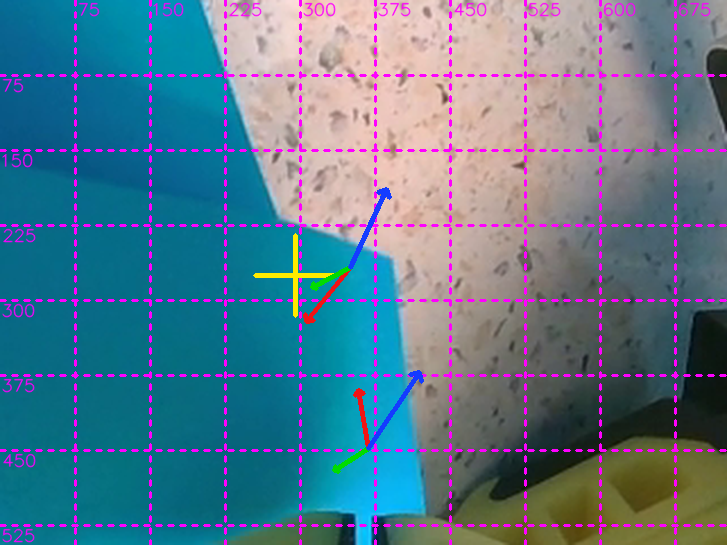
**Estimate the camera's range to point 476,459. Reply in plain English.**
It's about 14.9 centimeters away.

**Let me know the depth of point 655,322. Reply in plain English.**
Roughly 17.9 centimeters.

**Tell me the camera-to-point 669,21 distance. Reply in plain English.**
Point 669,21 sits about 16.4 centimeters away.

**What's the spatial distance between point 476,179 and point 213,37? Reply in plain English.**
approx 5.1 centimeters

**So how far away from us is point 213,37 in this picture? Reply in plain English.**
Depth: 10.2 centimeters.

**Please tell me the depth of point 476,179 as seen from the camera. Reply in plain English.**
Looks like 13.6 centimeters.

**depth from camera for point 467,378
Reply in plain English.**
About 14.4 centimeters.

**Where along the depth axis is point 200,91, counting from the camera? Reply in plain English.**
Looks like 10.1 centimeters.

